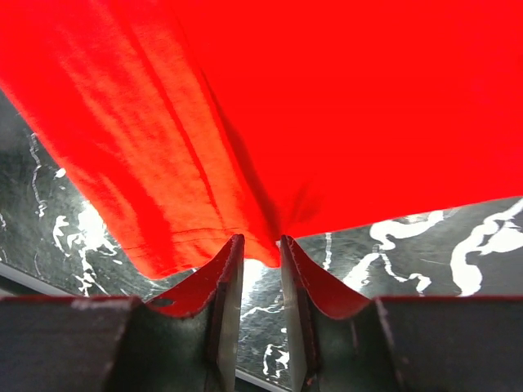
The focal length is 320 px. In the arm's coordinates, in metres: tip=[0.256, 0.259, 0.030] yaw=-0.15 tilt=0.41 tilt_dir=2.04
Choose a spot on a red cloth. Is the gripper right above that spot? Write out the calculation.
Red cloth: at (206, 120)
Going straight down, the gripper lands at: (268, 223)
Gap right in the picture ≈ -0.028 m
Gap up in the picture ≈ 0.050 m
Picture right, in the arm's axes = (cos(yaw), sin(yaw)) = (cos(-0.15), sin(-0.15)) = (0.989, -0.149)
Picture up, in the arm's axes = (-sin(yaw), cos(yaw)) = (0.149, 0.989)
Move = gap right × picture right + gap up × picture up = -0.028 × (0.989, -0.149) + 0.050 × (0.149, 0.989) = (-0.020, 0.054) m
Target = tip + move = (0.256, 0.259) + (-0.020, 0.054) = (0.236, 0.313) m
Length of the move = √((-0.020)² + 0.054²) = 0.058 m
Lined up (within 0.02 m)? 0.058 ≥ 0.02, so no
